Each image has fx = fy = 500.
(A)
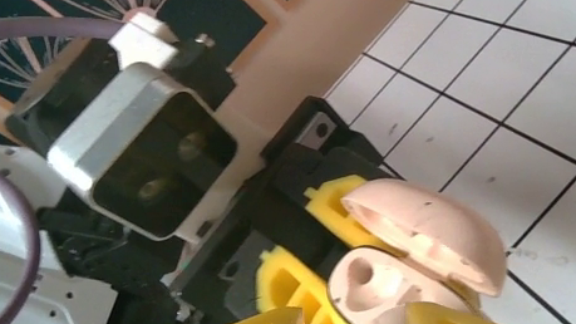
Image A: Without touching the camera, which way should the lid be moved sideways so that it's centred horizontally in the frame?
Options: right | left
left
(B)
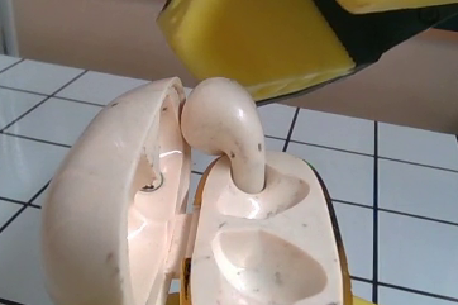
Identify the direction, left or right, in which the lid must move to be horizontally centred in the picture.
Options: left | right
right
